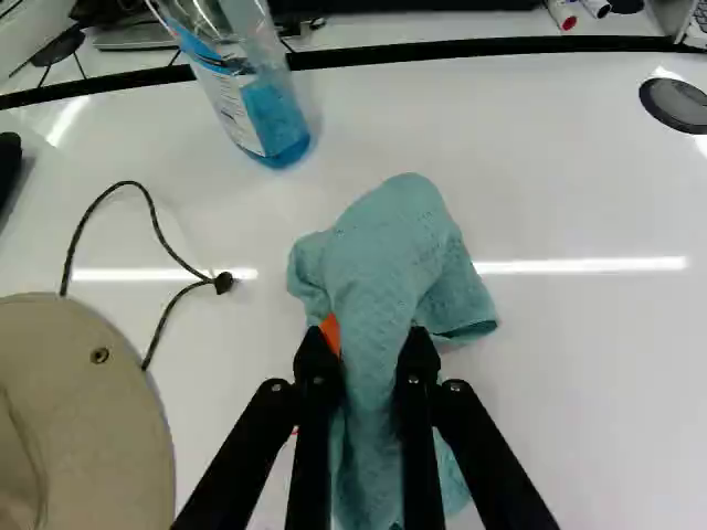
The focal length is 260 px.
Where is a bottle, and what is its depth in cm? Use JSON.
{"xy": [229, 41], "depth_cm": 16.9}
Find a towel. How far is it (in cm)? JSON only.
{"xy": [389, 269], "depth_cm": 12.3}
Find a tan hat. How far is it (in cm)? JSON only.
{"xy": [86, 460], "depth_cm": 17.3}
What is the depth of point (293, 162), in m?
0.269
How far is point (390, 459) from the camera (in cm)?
11.1
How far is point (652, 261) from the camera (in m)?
0.214
